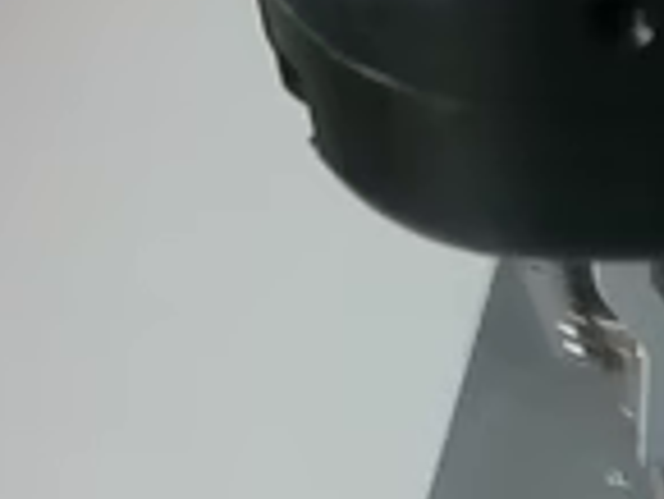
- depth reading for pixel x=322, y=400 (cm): 39
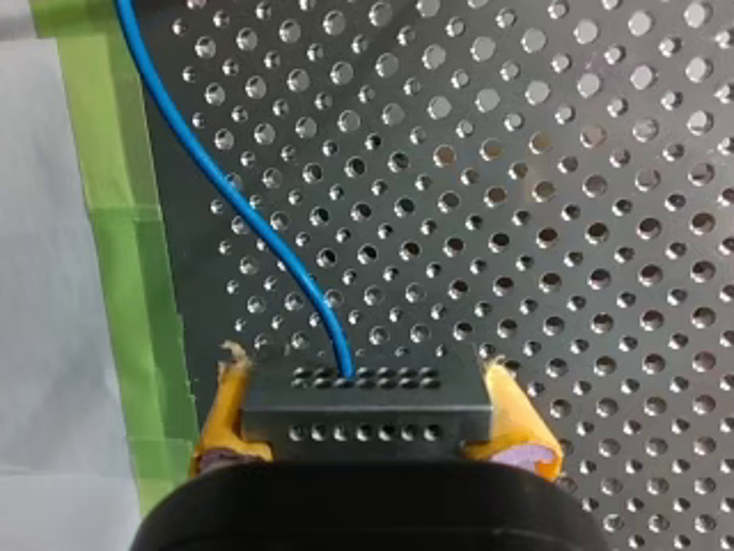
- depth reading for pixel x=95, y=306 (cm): 36
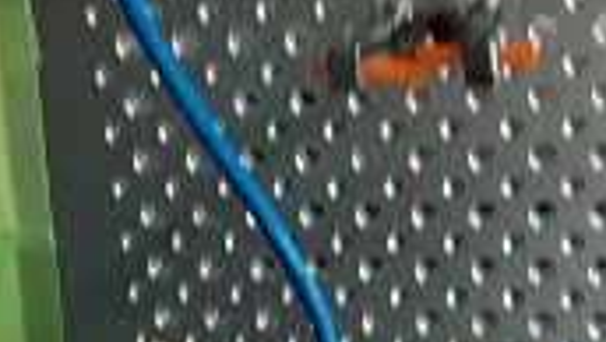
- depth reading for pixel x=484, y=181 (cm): 36
